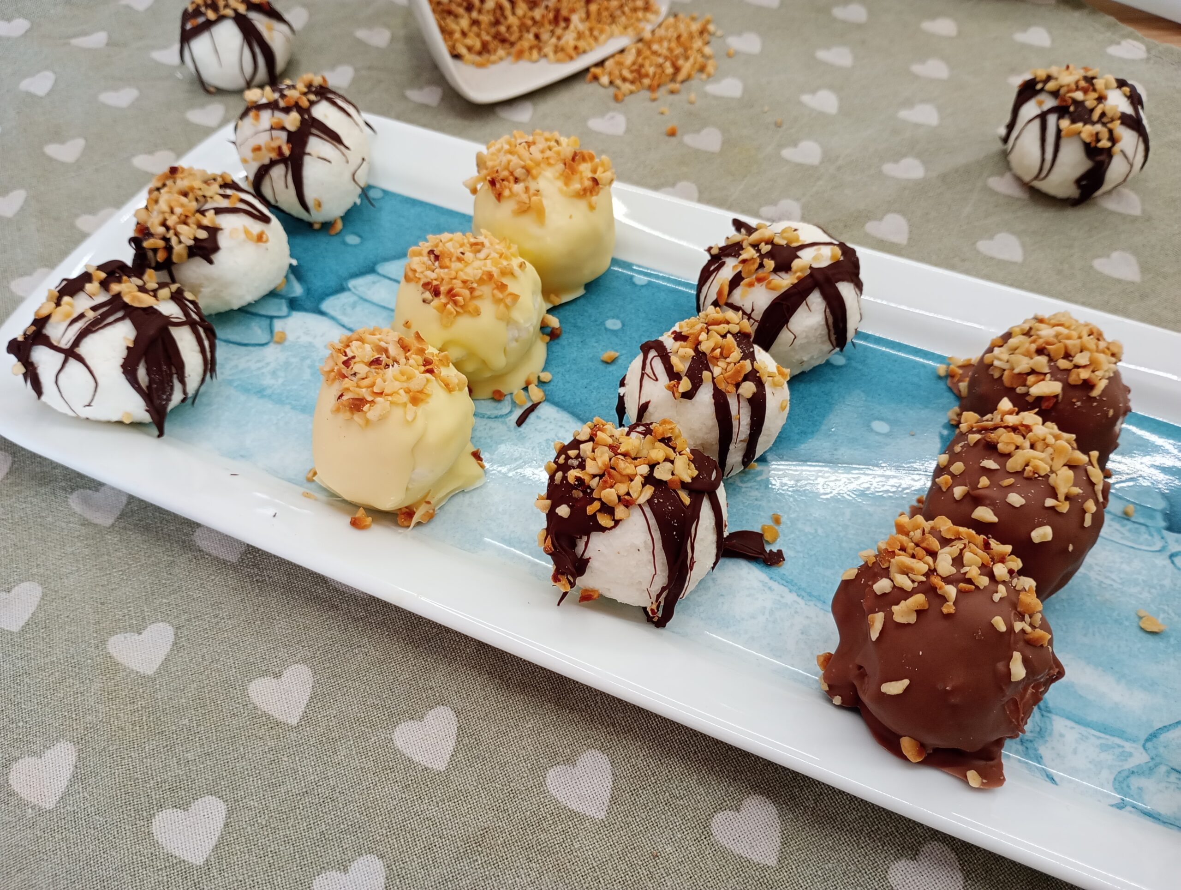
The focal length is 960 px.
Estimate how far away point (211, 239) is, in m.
0.232
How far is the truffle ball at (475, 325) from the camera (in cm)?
22.0
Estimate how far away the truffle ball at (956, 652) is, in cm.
17.3
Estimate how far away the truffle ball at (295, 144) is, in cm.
25.8
